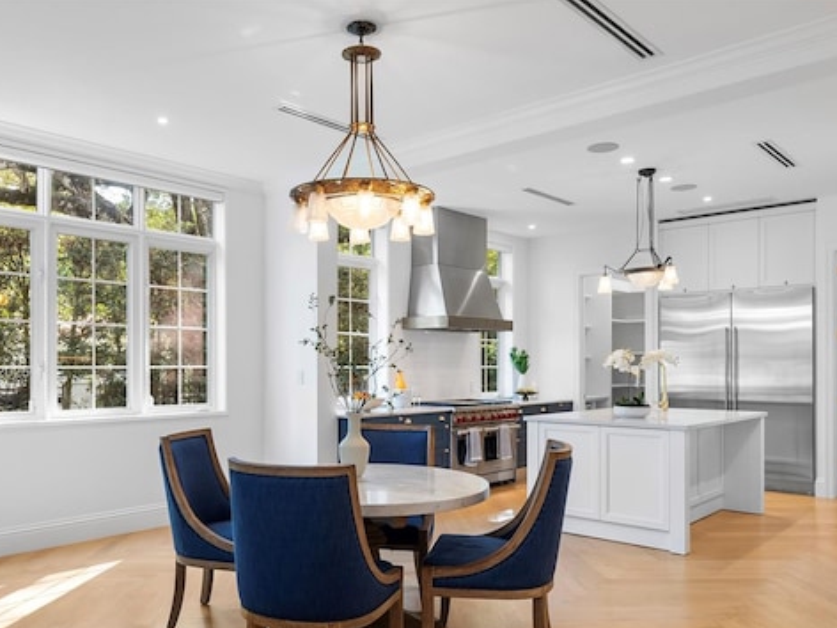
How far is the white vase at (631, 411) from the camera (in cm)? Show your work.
Opposite edges: (611, 411), (650, 411)
Actual span ≈ 28.3 cm
Span in the image = 650 - 611 = 39 px
Focal length ≈ 710 px
Distance = focal length × actual span / span in the image = 710 × 28.3 / 39 = 515.2 cm
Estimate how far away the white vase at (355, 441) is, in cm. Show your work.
Opposite edges: (360, 414), (355, 471)
Actual span ≈ 26.7 cm
Span in the image = √((360 - 355)² + (471 - 414)²) = 57 px
Distance = focal length × actual span / span in the image = 710 × 26.7 / 57 = 332.6 cm
